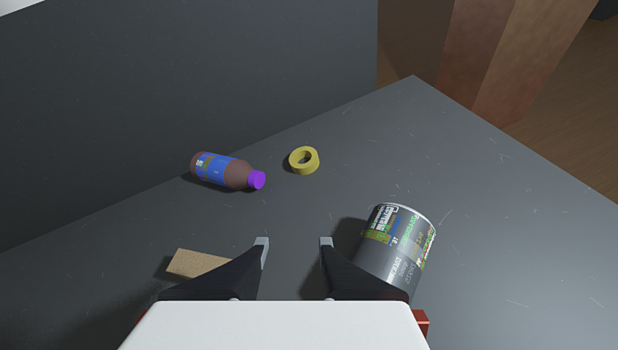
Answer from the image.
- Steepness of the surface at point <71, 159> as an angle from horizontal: 90°
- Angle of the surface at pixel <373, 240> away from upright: 65°
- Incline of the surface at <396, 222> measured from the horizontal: 4°
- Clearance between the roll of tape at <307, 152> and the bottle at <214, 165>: 48mm
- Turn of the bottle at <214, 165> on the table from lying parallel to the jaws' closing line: 24°
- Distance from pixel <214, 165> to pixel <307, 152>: 164mm
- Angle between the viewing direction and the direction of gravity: 39°
